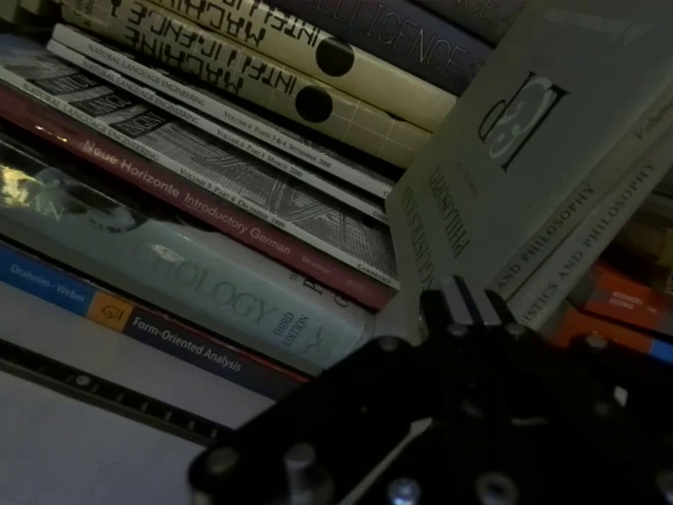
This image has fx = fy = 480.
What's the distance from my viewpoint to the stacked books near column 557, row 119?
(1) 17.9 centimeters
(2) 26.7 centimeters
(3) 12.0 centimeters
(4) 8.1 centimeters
(1) 17.9 centimeters
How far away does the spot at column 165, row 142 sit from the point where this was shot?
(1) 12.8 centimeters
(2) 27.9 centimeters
(2) 27.9 centimeters
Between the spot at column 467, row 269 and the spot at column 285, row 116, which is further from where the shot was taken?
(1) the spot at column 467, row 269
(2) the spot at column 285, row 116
(2) the spot at column 285, row 116
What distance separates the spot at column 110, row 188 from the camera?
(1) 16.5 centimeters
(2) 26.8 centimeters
(2) 26.8 centimeters
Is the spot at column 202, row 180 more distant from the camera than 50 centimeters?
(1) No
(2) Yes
(1) No
